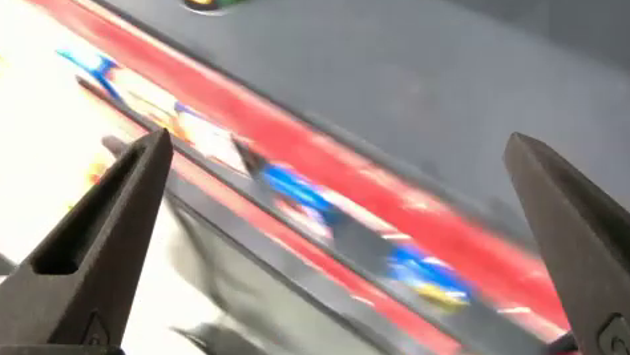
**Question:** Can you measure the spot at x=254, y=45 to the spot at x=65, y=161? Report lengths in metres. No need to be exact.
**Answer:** around 1.05 m

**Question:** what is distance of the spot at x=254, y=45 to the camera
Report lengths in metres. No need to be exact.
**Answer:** around 0.34 m

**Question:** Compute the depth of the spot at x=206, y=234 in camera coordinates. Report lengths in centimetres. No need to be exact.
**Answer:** around 118 cm

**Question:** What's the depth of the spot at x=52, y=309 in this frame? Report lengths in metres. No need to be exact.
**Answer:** around 0.07 m

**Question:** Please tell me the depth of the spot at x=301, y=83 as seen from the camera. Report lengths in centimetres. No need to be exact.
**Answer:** around 33 cm

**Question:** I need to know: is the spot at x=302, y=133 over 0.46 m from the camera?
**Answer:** no

